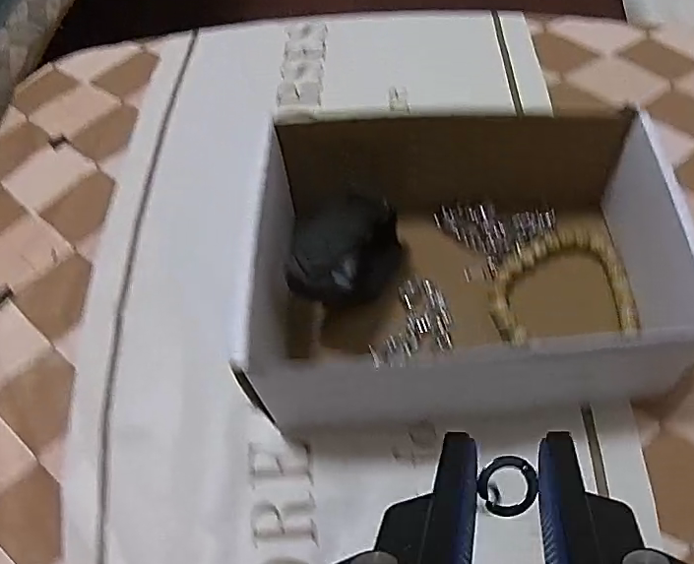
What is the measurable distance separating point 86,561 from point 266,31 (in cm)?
36.2

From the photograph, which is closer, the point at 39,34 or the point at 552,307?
the point at 552,307

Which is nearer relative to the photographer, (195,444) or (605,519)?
(605,519)

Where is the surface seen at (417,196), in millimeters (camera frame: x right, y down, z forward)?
(36, -44, 309)

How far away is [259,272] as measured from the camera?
0.767 ft

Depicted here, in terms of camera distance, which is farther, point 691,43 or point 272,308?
point 691,43

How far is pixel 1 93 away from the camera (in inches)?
19.25

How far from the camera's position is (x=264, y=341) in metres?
0.234

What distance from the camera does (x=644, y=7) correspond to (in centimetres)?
83.4

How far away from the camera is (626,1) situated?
86.3 cm

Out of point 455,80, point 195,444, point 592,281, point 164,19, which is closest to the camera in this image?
point 195,444

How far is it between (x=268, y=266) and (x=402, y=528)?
6.59 inches

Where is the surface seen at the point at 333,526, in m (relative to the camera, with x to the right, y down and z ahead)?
(-0.009, 0.102, 0.241)

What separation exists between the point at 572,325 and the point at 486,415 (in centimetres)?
6.4

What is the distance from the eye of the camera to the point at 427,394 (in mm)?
230

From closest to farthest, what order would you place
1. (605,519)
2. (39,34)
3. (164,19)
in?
(605,519) → (39,34) → (164,19)

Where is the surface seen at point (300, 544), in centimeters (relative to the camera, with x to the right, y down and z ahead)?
(-2.4, 10.9, 23.8)

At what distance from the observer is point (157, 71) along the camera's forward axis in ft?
1.337

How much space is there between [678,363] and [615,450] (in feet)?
0.174

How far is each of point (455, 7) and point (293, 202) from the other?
1.048 meters

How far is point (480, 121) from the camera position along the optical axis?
10.45 inches

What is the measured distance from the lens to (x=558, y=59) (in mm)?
385

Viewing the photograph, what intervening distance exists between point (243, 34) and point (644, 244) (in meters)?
0.321
